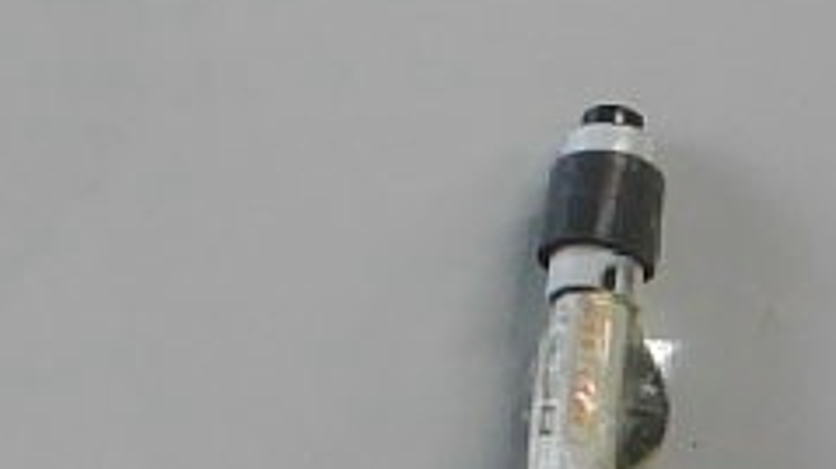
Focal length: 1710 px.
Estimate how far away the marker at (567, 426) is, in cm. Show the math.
Actual size ≈ 1.9 cm
Endpoints: (530, 424), (628, 431)
Size in pixels = √((628 − 530)² + (431 − 424)²) = 98 px
Depth = focal length × actual size ÷ size in pixels = 1710 × 1.9 ÷ 98 = 33.2 cm
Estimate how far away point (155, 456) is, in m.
0.36
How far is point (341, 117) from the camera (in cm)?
36.9
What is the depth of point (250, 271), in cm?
36.7
